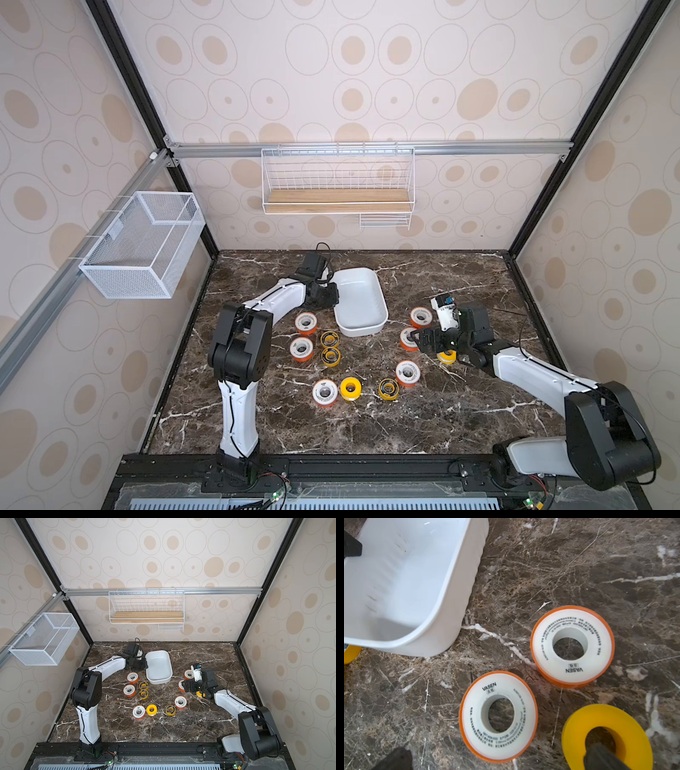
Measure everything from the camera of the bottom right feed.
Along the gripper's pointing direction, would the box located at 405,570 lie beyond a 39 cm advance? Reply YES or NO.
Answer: NO
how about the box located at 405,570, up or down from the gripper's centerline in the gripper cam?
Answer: Up
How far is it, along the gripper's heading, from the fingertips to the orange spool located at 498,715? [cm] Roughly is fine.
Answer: 8 cm
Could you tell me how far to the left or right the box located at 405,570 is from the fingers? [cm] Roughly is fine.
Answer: Left 15 cm
